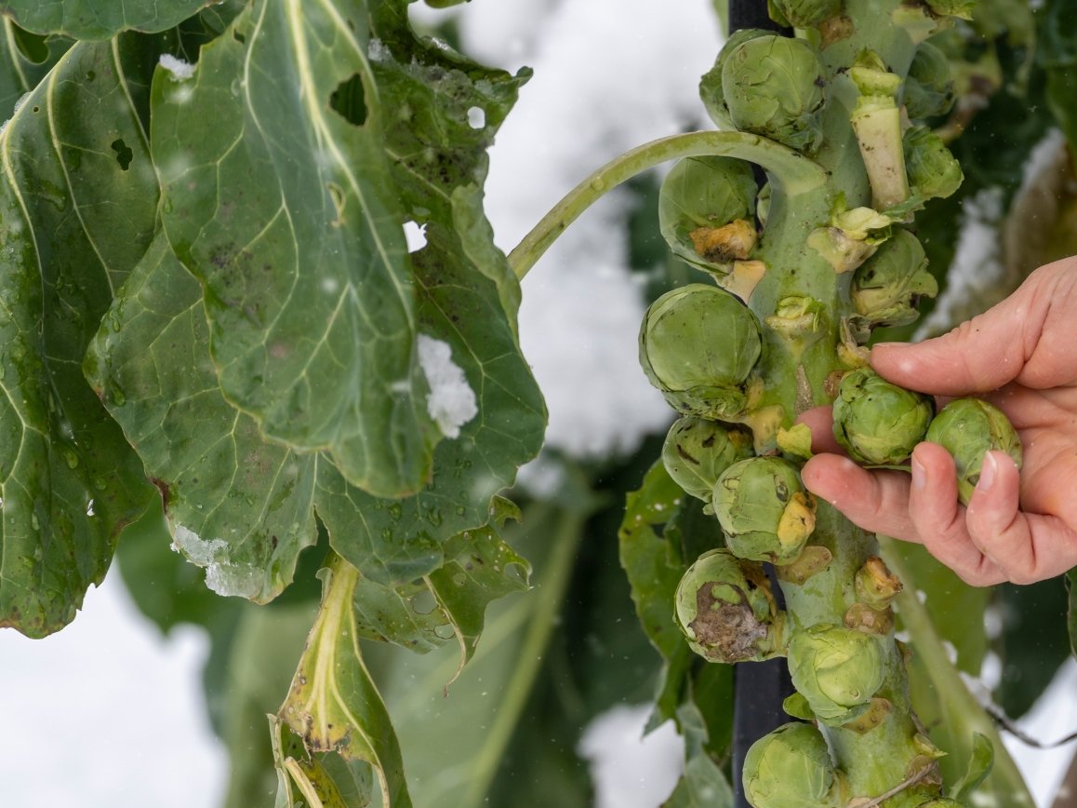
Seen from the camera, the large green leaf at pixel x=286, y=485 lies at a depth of 49.7 centimeters.
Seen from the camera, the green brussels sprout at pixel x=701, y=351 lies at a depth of 50.2 centimeters.
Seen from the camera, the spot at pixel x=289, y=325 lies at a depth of 44.1 centimeters.
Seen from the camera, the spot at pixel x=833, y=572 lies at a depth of 51.3 centimeters.
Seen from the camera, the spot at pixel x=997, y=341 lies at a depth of 56.9 centimeters.
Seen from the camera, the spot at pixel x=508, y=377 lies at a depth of 46.8 centimeters.
